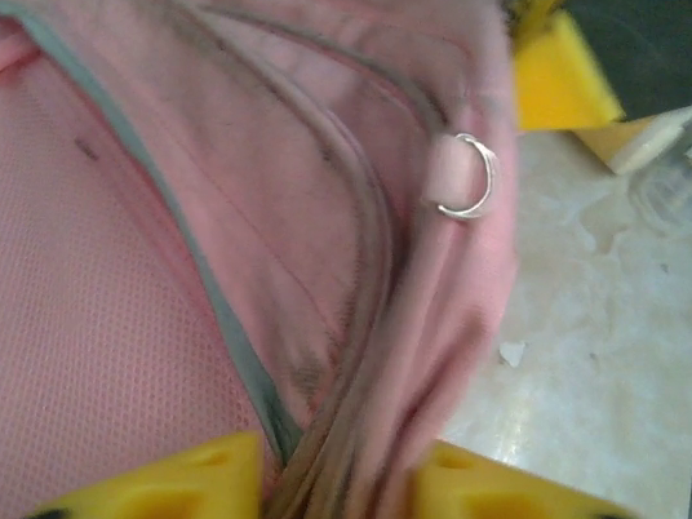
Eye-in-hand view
**Question:** Is the spot at x=213, y=254 in front of the spot at x=209, y=501, as seen from the camera? Return JSON.
**Answer:** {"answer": false}

**Question:** the depth at the spot at x=523, y=375, in mm? Return JSON.
**Answer:** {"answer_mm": 249}

**Question:** what is the distance from camera to the spot at x=74, y=60 minus the distance to the spot at x=80, y=289
In mm, please. Return JSON.
**Answer:** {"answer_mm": 27}

**Question:** From this vantage point, how far off is the spot at x=593, y=5, in mm? Return JSON.
**Answer:** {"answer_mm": 124}

**Question:** I'd like to know the distance between the spot at x=85, y=57 and the spot at x=80, y=289. In mm, please. Return JSON.
**Answer:** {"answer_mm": 88}

**Question:** Quick check: how far is the spot at x=209, y=501 from the spot at x=523, y=375, in mm? Return JSON.
**Answer:** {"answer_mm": 212}

